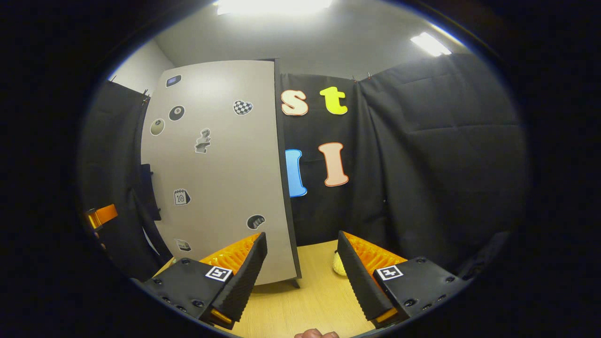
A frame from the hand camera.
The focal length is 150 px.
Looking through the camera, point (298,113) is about 0.361 m away.
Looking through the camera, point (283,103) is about 0.353 m away.
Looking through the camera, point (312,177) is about 0.366 m away.
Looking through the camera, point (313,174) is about 0.367 m away.
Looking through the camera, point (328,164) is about 0.374 m away.
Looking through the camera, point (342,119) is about 0.382 m away.
